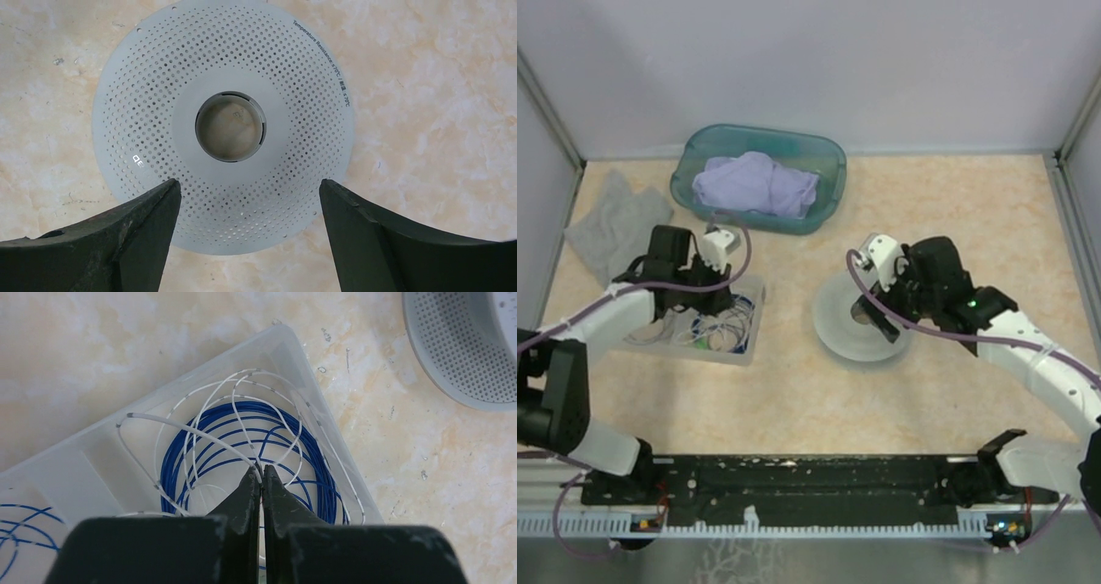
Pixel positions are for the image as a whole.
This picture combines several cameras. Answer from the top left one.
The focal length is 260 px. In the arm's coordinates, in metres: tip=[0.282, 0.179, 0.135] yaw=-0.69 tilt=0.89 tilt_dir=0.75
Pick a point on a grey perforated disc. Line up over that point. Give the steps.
Grey perforated disc: pixel (292, 79)
Spot straight below the gripper: (240, 175)
Error right in the picture ≈ 0.040 m
Error up in the picture ≈ 0.076 m
Picture right, in the arm's axes = (cos(yaw), sin(yaw)) = (cos(-0.69), sin(-0.69)) = (0.771, -0.637)
Picture up, in the arm's axes = (-sin(yaw), cos(yaw)) = (0.637, 0.771)
Move = error right × picture right + error up × picture up = 0.040 × (0.771, -0.637) + 0.076 × (0.637, 0.771) = (0.079, 0.033) m
Target = tip + move = (0.282, 0.179) + (0.079, 0.033) = (0.361, 0.212) m
Length of the move = √(0.079² + 0.033²) = 0.086 m
Already lined up (within 0.02 m)? 0.086 ≥ 0.02, so no
